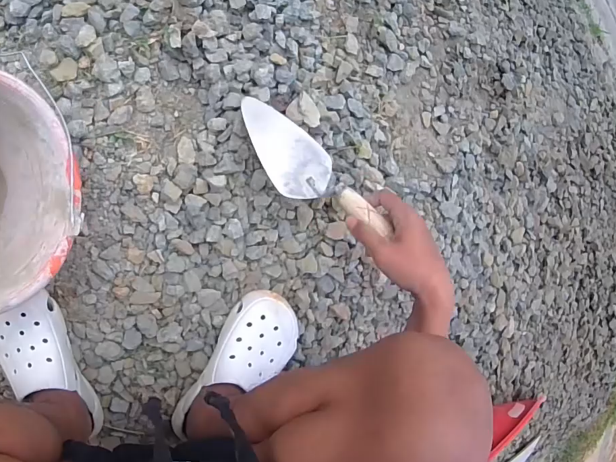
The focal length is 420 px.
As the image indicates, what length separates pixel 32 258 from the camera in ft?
1.20

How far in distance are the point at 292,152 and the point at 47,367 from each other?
422mm

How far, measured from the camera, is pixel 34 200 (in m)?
0.40

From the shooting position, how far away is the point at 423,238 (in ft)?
1.42

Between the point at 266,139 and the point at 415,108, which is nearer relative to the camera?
the point at 266,139

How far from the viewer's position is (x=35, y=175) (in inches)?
15.49

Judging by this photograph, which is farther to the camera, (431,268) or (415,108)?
(415,108)

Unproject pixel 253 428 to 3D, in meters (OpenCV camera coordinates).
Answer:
(-0.033, 0.160, 0.307)

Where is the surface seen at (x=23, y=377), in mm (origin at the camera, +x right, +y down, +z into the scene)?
(-340, 205, 414)

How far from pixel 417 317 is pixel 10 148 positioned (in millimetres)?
499

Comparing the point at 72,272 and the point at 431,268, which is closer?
the point at 431,268

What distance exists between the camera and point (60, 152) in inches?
14.56

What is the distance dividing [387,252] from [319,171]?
6.58 inches

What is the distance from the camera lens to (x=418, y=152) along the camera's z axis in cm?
71.6

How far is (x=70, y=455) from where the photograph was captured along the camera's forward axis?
293 mm

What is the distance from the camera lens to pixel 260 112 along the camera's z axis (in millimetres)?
533

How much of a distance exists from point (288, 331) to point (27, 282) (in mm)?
362

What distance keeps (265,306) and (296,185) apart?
17.3 centimetres

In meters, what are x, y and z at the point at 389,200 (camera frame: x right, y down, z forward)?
(0.095, -0.033, 0.471)

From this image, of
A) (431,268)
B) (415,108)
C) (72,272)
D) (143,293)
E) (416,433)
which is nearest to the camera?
(416,433)

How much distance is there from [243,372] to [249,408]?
0.23m

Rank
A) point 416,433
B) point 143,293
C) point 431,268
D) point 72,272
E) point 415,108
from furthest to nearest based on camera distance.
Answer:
point 415,108, point 143,293, point 72,272, point 431,268, point 416,433

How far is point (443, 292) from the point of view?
0.41 meters
